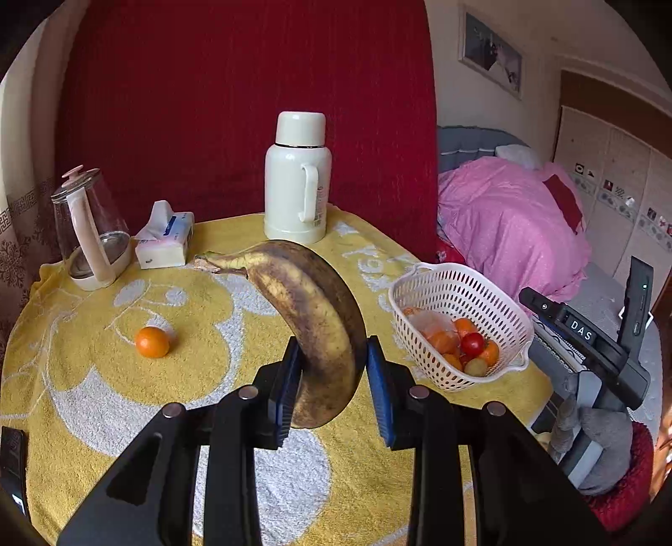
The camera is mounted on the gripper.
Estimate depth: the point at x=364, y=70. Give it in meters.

Around 0.850 m

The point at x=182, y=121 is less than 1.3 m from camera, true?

Yes

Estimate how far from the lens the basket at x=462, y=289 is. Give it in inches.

Around 13.5 in

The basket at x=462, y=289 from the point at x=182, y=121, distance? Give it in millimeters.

Around 975 mm

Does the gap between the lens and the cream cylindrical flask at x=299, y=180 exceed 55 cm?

No

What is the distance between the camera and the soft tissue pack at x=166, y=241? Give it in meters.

Around 0.360 m

